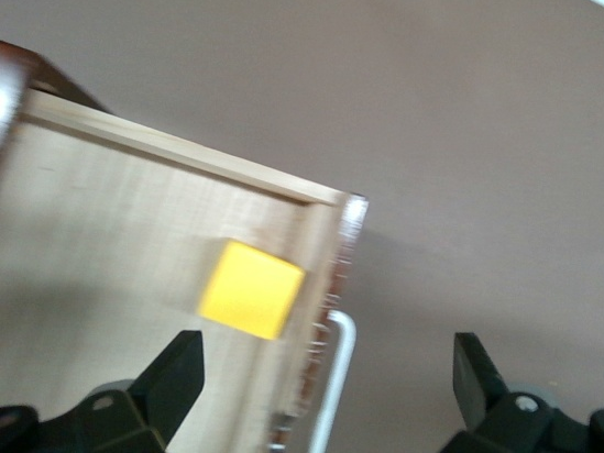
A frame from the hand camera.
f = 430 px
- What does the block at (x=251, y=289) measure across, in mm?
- About 53 mm
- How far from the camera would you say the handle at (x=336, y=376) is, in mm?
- About 435 mm
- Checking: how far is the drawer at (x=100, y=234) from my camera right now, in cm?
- About 28.3 cm
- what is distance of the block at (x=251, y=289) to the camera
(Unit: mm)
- About 264 mm
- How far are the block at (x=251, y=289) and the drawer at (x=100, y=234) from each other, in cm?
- About 11.2 cm
